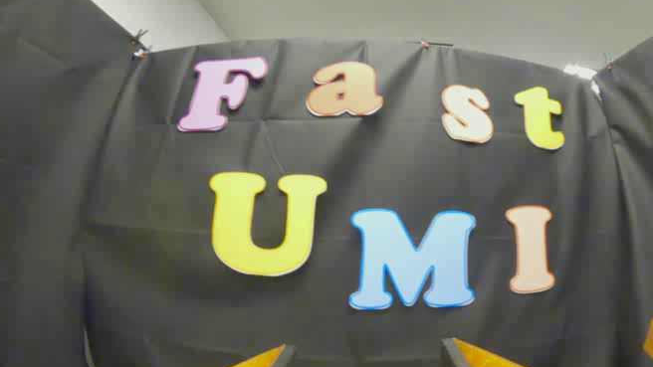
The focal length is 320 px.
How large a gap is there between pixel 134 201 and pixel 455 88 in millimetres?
1179

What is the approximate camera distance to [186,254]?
35.46 inches

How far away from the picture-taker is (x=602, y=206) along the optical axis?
65.3 centimetres

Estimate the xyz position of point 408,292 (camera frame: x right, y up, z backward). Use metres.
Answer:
(0.230, -0.353, -0.830)

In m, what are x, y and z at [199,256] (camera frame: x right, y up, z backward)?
(-0.395, -0.244, -0.899)

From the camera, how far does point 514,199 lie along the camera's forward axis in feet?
2.88

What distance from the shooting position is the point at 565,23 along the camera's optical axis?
5.128 ft

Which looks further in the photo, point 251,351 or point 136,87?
point 136,87

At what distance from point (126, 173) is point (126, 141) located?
0.475 ft

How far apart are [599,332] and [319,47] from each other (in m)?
1.39

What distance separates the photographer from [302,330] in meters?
0.83

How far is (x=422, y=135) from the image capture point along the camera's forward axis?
96.0 centimetres

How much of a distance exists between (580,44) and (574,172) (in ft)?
6.26

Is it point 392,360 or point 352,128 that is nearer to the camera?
point 392,360

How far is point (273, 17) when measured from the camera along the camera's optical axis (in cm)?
231.5

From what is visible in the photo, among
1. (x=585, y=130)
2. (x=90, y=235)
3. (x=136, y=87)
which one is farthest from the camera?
(x=136, y=87)

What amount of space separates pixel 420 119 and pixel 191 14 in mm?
2207

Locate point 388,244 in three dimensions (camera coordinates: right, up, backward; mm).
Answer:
(176, -196, -875)

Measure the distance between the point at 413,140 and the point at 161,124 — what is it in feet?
2.89

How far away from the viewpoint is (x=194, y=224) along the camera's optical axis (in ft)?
3.04

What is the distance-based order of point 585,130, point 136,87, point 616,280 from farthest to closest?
point 136,87, point 585,130, point 616,280

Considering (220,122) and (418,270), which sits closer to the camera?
(418,270)

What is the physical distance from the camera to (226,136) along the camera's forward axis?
3.327 feet
